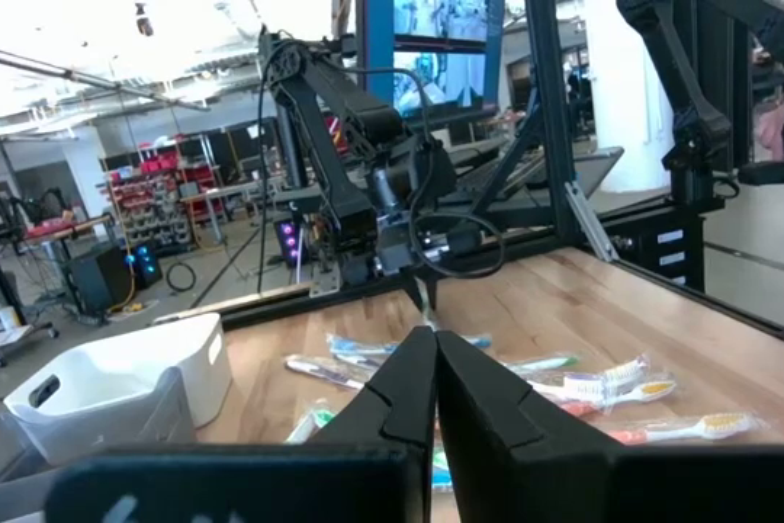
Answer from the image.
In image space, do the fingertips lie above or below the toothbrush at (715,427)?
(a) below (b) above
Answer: b
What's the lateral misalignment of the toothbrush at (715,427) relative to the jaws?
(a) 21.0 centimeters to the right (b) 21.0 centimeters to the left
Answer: a
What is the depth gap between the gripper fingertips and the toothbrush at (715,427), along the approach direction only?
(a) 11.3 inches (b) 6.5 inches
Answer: b
